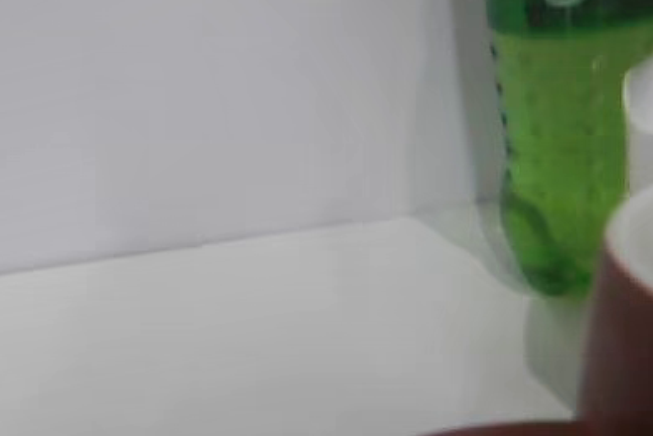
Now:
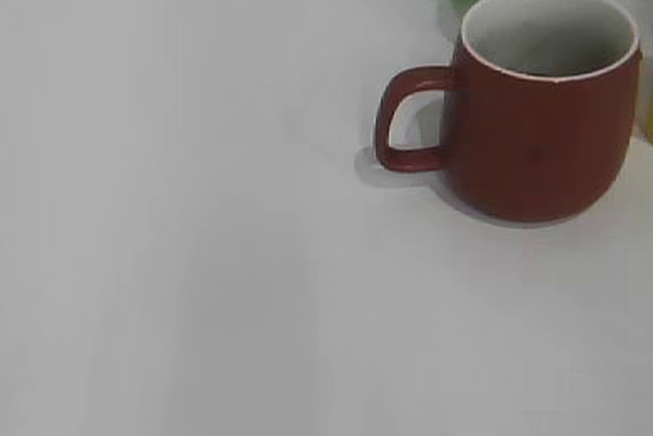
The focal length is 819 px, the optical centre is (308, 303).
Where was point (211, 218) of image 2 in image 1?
out of view
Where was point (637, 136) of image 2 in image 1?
out of view
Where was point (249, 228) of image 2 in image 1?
out of view
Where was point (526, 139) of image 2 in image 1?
out of view
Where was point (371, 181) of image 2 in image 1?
out of view
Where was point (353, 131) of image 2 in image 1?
out of view
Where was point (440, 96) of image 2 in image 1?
out of view
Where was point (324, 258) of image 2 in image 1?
out of view
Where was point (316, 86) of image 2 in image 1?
out of view
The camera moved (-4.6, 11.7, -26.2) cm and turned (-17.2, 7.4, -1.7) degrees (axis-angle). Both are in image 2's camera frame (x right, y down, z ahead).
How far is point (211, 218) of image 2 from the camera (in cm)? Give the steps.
Match in image 1: out of view, so can't triangulate
Estimated depth ≈ 42.2 cm
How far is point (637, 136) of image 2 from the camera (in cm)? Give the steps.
Match in image 1: out of view, so can't triangulate
Estimated depth ≈ 43.7 cm
